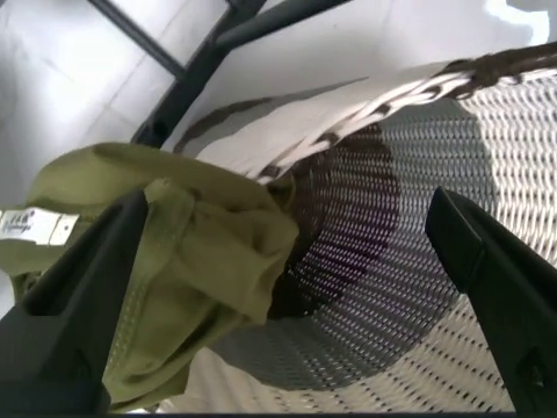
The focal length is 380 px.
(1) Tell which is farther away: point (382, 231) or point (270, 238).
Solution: Point (382, 231).
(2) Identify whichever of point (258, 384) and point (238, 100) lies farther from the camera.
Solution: Point (238, 100).
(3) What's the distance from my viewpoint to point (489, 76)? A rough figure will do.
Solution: 21 centimetres.
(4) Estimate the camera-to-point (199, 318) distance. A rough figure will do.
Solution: 16 centimetres.
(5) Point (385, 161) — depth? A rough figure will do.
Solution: 59 centimetres.
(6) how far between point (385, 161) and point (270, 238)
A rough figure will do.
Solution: 47 centimetres.
